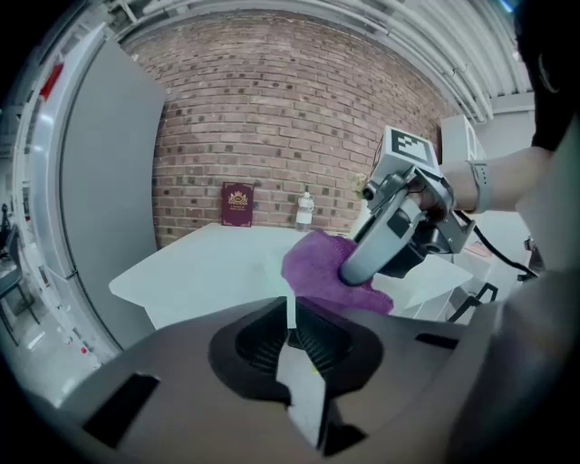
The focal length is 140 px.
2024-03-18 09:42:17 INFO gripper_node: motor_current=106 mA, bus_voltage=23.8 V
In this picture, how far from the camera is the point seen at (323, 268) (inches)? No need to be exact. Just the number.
5

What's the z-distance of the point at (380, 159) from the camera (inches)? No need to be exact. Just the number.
5

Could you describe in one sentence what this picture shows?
A wide-angle view from a gripper shows a white table against a brick wall, with a soft purple item, a dark red book-like object and a bottle, while a person's hand holds another gripper device at the right.

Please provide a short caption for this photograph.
Gripper workspace before a brick wall

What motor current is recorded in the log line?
The recorded motor current is 106 mA.

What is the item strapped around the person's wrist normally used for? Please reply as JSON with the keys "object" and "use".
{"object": "wristwatch", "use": "telling the time"}

